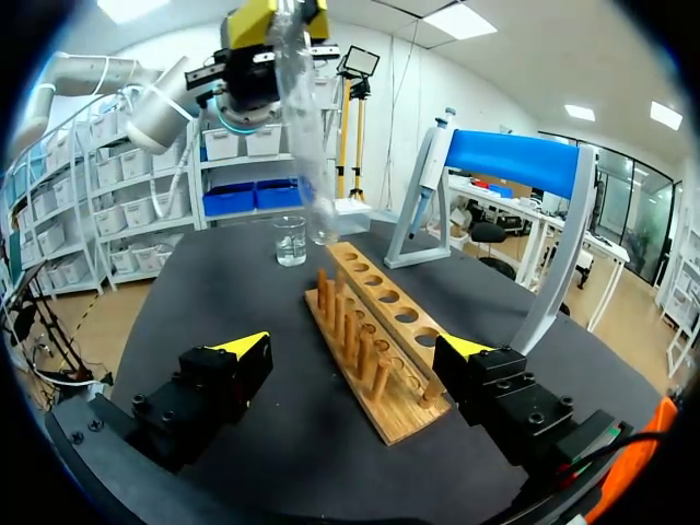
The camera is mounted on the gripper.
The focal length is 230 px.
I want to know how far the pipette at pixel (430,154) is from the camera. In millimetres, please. 323mm from the camera.
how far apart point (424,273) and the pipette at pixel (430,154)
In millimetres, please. Around 220mm.
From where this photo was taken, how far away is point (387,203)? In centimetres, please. Its depth is about 281.0cm.
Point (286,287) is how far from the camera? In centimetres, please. The depth is 37.4cm.
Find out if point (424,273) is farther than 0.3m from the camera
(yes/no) Yes
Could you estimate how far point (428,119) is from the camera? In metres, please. It's roughly 2.546m from the lens.
